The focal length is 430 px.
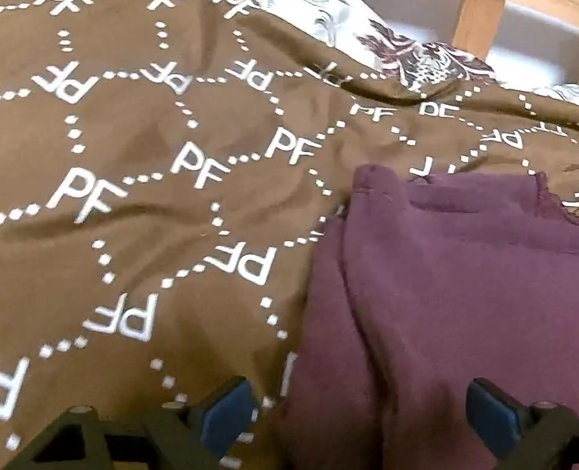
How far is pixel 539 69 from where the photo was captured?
42.9 centimetres

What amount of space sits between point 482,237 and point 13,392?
256 mm

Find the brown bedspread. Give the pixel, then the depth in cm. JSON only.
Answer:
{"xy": [71, 228], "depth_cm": 18.7}

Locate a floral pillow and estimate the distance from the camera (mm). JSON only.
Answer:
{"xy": [413, 57], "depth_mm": 384}

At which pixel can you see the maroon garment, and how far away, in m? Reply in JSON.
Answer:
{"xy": [556, 319], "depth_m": 0.204}

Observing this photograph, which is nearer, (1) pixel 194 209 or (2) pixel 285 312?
(2) pixel 285 312

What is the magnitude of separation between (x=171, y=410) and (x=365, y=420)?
94 mm

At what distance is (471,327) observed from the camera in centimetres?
20.0

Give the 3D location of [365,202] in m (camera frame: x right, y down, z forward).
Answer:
(0.042, -0.018, 0.230)

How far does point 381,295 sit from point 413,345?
0.030 meters

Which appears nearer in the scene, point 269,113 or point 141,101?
point 141,101

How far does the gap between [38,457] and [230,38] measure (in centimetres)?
30.6

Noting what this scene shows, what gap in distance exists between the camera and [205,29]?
28.6cm

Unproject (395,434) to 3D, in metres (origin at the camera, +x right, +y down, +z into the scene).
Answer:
(0.041, 0.080, 0.151)

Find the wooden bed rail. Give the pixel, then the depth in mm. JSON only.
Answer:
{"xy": [476, 20], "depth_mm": 387}

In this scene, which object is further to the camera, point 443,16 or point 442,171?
point 443,16

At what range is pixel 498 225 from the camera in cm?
23.5

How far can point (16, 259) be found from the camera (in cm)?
16.4

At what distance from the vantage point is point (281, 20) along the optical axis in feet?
1.027

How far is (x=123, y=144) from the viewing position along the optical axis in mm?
215

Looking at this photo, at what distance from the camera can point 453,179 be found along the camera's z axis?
0.253 metres
